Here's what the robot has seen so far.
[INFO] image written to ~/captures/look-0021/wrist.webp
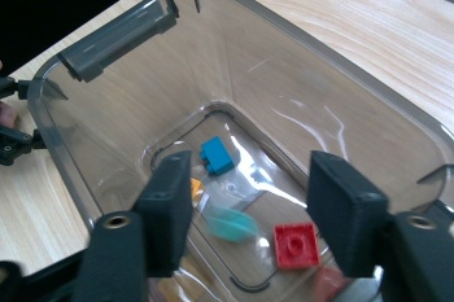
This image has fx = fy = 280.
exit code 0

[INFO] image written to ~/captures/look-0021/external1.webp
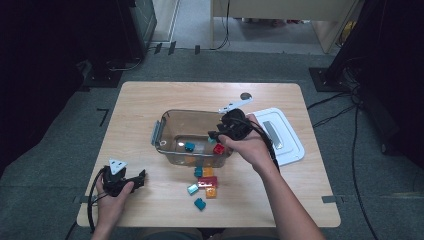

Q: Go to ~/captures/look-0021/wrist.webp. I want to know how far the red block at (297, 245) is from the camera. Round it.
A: Measured from the camera, the red block at (297, 245) is 22 centimeters away.
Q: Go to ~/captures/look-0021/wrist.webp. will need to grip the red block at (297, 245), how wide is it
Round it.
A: The red block at (297, 245) measures 3 centimeters across.
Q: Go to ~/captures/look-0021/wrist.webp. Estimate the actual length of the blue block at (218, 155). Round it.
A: Lengthwise, the blue block at (218, 155) comes in at around 4 centimeters.
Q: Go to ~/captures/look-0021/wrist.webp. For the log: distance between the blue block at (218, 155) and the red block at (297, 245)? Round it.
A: The distance separating the blue block at (218, 155) and the red block at (297, 245) is roughly 11 centimeters.
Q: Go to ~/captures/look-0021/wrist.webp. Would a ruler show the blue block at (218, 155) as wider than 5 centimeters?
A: no
